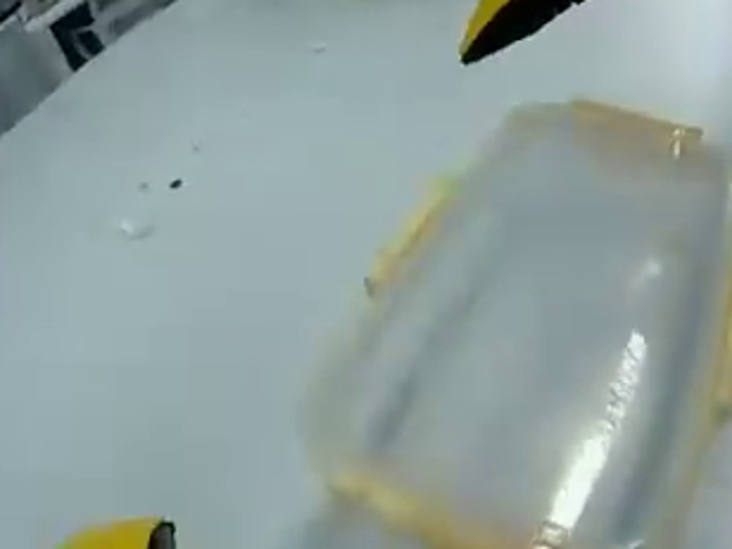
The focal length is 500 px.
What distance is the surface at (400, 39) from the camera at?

~45.0 centimetres

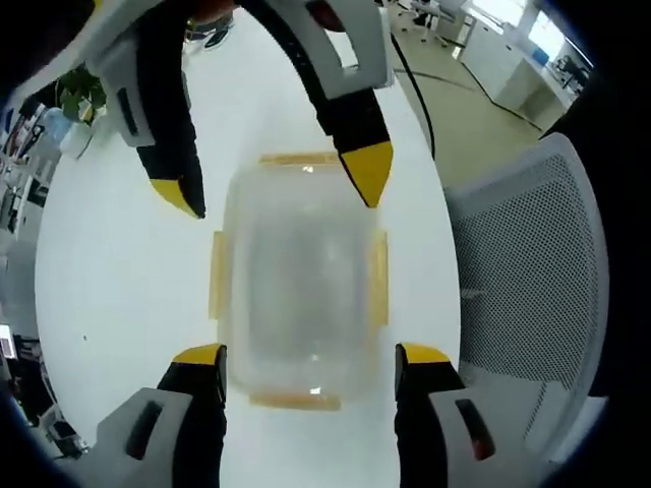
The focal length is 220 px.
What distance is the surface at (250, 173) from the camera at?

~22.7 centimetres

